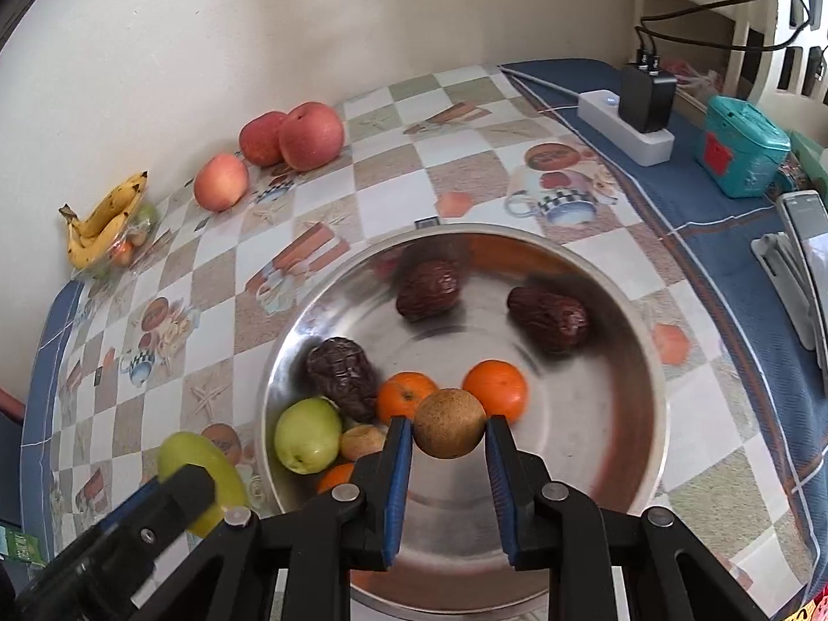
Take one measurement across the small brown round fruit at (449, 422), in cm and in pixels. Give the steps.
True size ≈ 2.4 cm
Edges: (449, 389), (449, 458)
Size in the image = 458 - 389 = 69 px
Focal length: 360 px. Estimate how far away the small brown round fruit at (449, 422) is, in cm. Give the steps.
Depth = focal length × true size / size in the image = 360 × 2.4 / 69 = 12.5 cm
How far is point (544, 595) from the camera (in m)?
0.123
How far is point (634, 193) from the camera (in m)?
0.246
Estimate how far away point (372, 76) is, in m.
0.394
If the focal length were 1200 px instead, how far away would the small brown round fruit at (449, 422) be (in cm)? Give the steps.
Depth = focal length × true size / size in the image = 1200 × 2.4 / 69 = 41.7 cm
